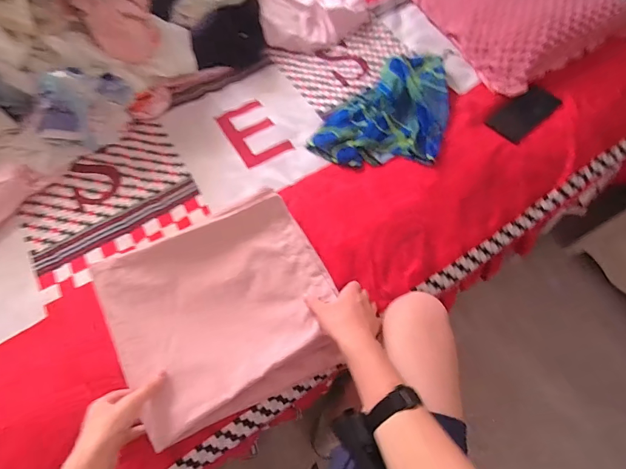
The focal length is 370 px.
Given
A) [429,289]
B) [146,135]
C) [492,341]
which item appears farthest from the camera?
[492,341]

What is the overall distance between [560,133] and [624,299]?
0.596m

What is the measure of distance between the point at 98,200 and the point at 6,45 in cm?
30.7

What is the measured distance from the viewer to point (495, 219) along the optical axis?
70.5cm

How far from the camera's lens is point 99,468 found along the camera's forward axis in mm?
401

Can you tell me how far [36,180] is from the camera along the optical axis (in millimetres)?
684

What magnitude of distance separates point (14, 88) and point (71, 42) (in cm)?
13.5

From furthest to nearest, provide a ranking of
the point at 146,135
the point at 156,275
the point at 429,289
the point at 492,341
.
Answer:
1. the point at 492,341
2. the point at 146,135
3. the point at 429,289
4. the point at 156,275

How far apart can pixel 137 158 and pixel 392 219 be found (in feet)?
1.663

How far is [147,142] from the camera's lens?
2.450 ft

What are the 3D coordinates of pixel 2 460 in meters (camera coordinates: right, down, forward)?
(-0.433, 0.315, 0.516)

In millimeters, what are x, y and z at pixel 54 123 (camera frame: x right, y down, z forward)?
(-488, -209, 700)

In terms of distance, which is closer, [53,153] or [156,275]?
[156,275]

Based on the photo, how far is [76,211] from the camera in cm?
67.2

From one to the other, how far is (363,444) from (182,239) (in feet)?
1.322

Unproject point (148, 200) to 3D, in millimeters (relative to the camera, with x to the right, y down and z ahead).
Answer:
(-305, -63, 688)

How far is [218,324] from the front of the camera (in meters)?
0.573

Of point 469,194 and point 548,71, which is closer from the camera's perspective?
point 469,194

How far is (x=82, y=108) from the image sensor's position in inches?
27.30

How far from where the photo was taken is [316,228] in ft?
2.218

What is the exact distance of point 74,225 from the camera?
66.1cm

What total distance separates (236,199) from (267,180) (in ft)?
0.231

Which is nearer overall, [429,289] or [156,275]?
[156,275]
